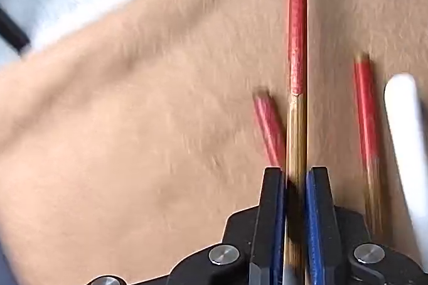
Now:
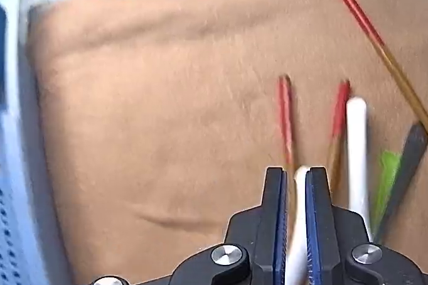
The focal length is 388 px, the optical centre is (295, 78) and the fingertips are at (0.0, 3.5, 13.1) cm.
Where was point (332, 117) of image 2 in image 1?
[356, 123]
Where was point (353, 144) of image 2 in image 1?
[400, 153]
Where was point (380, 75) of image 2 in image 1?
[417, 21]
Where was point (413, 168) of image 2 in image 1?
out of view
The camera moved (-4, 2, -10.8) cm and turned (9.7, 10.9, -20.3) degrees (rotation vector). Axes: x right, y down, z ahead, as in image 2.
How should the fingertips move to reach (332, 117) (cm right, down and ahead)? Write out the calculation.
Match in image 1: (356, 123)
Lens distortion: small
Corrected for the turn = (356, 123) rotated by (-9.7, -10.9, 20.3) degrees = (252, 196)
Disparity in x = 252 − 332 = -80 px
Pixels from centre = 252 − 295 = -43 px
Depth = (focal length × move right − pixels from centre × move ahead) ÷ disparity = (388 × (-4) − (-43) × (-10.8)) ÷ (-80) = (-1552 − 464.4) ÷ (-80) = -2016.4 ÷ (-80) = 25.2 cm
Right of the camera = (x − centre x) × depth ÷ focal length = (332 − 295) × 25.2 ÷ 388 = 2.4 cm
Down from the camera = (y − centre y) × depth ÷ focal length = (117 − 78) × 25.2 ÷ 388 = 2.5 cm
From the fingertips = (right, down, depth) − fingertips = (2.4, 2.5, 25.2) − (0.0, 3.5, 13.1) = (2.4, -1.0, 12.1) cm
Between the fingers? no
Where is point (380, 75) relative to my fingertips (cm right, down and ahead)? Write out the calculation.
Match in image 1: (417, 21)
Lens distortion: small
Corrected for the turn = (417, 21) rotated by (-9.7, -10.9, 20.3) degrees = (341, 118)
Disparity in y = 118 − 75 = 43 px
Pixels from centre = 118 − 78 = 40 px
Depth = (focal length × move down − pixels from centre × move ahead) ÷ disparity = (388 × 2 − 40 × (-10.8)) ÷ 43 = (776 − (-432)) ÷ 43 = 1208 ÷ 43 = 28.1 cm
Right of the camera = (x − centre x) × depth ÷ focal length = (380 − 295) × 28.1 ÷ 388 = 6.2 cm
Down from the camera = (y − centre y) × depth ÷ focal length = (75 − 78) × 28.1 ÷ 388 = -0.2 cm
From the fingertips = (right, down, depth) − fingertips = (6.2, -0.2, 28.1) − (0.0, 3.5, 13.1) = (6.2, -3.7, 15.0) cm
Between the fingers? no
